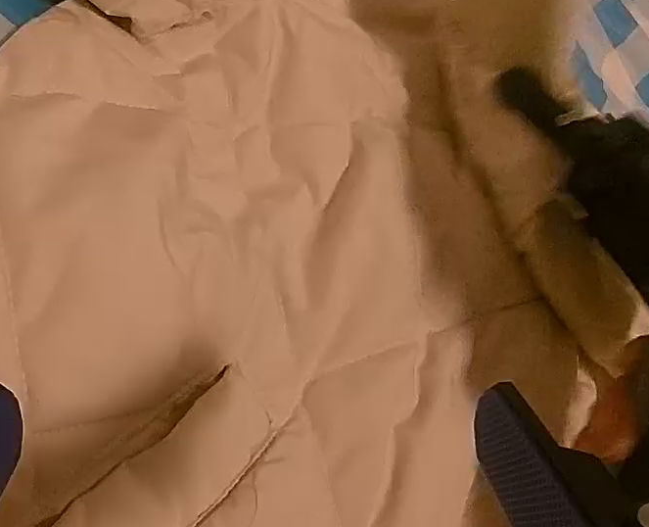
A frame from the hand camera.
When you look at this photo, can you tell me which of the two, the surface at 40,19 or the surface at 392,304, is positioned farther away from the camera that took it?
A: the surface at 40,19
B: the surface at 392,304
B: the surface at 392,304
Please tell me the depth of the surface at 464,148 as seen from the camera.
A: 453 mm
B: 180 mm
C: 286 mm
C: 286 mm
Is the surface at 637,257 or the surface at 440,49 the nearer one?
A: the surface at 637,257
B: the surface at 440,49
A: the surface at 637,257
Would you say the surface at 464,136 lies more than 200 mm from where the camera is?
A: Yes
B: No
A: Yes
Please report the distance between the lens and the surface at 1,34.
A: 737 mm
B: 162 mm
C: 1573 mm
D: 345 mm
B: 162 mm
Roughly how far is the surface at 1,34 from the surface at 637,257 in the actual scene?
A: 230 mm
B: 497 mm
A: 230 mm
